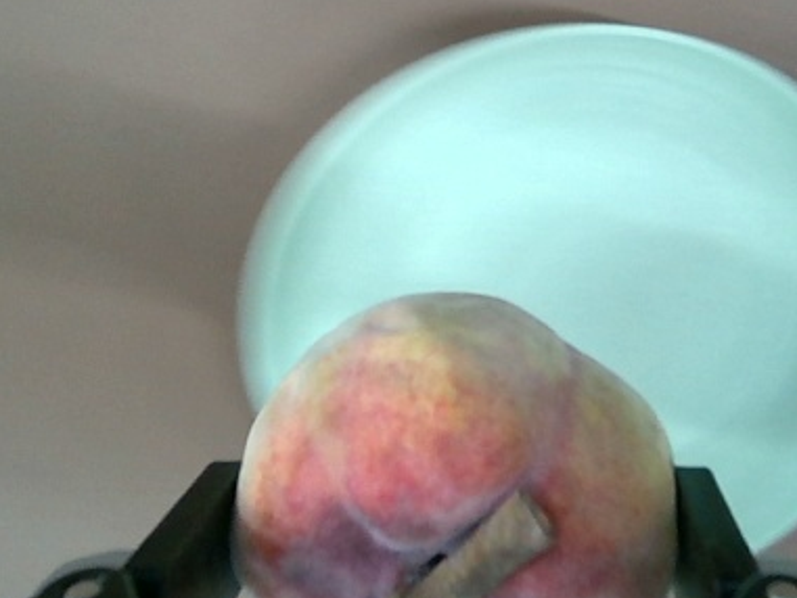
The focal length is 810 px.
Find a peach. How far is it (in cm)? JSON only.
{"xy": [442, 404], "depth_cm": 12.3}
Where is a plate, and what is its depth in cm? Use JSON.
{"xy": [643, 185], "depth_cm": 27.7}
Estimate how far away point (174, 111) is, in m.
0.270
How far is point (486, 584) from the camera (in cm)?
11.6
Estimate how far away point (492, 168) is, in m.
0.273
